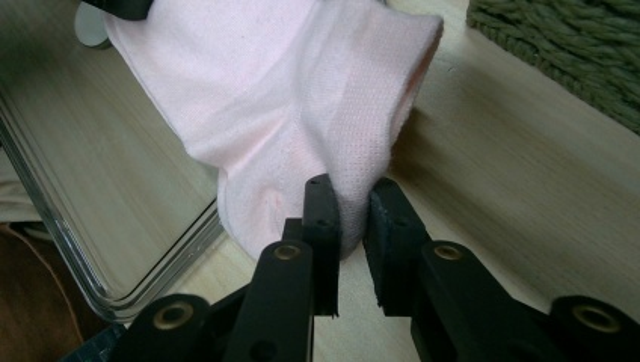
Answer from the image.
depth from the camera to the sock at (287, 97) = 11.2 cm
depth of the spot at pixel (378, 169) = 9.0 cm
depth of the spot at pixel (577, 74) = 10.0 cm
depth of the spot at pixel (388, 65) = 8.8 cm
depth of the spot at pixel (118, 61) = 18.6 cm
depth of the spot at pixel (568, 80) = 10.6 cm
